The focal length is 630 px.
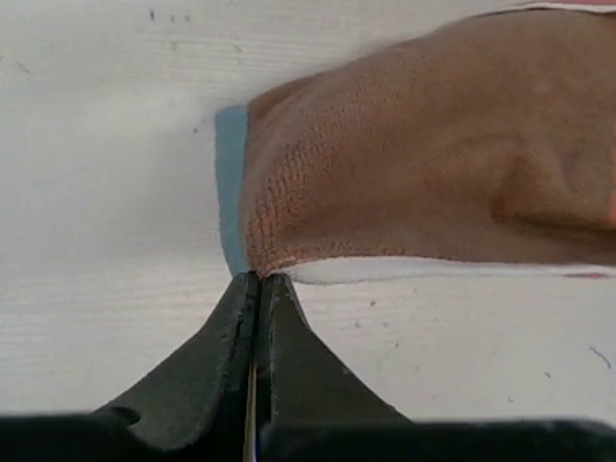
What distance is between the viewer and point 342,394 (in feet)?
0.269

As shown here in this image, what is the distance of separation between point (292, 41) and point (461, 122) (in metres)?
0.125

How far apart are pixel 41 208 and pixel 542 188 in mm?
237

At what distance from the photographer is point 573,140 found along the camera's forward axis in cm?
27.6

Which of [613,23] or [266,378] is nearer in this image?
[266,378]

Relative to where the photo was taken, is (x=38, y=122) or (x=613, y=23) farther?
(x=38, y=122)

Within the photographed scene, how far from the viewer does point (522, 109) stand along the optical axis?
0.878ft

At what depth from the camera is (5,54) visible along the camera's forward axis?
0.296 meters

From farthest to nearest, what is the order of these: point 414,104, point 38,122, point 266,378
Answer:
point 38,122, point 414,104, point 266,378

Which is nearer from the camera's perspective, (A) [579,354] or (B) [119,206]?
(B) [119,206]

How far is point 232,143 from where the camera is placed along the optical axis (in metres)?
0.338

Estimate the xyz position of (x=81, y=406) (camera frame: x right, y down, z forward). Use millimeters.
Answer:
(-117, 90, 333)

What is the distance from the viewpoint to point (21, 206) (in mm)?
309

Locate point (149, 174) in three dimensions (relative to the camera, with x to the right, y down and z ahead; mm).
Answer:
(-82, -30, 327)

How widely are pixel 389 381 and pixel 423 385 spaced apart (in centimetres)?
2.4

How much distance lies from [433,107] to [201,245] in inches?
5.96

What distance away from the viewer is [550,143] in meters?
0.272

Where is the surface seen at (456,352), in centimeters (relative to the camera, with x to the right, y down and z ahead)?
(9.3, 7.5, 40.4)

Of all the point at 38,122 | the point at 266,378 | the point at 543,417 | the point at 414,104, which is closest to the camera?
the point at 266,378

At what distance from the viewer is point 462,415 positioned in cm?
41.2

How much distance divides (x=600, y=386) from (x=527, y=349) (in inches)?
2.77

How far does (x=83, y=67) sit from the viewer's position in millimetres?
308

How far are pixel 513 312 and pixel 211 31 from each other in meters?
0.257
